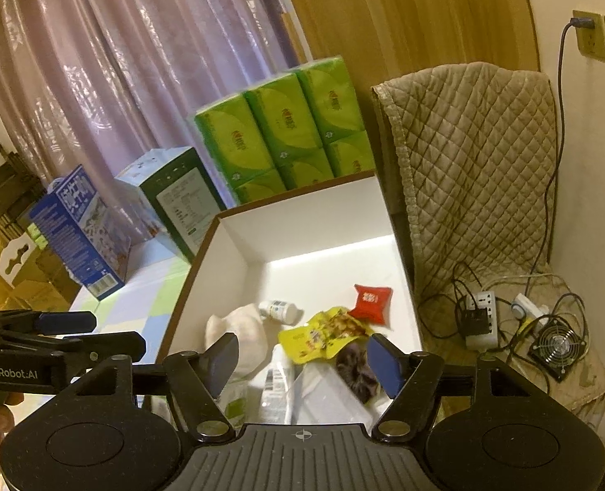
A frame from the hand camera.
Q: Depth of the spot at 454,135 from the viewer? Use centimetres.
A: 51.8 cm
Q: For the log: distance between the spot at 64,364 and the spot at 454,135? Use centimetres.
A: 63.5 cm
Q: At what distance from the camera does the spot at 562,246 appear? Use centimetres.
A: 58.5 cm
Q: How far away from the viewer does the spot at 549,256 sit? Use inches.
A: 25.4 in
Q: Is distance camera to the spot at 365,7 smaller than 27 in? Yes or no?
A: Yes
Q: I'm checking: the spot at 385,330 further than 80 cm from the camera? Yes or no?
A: No
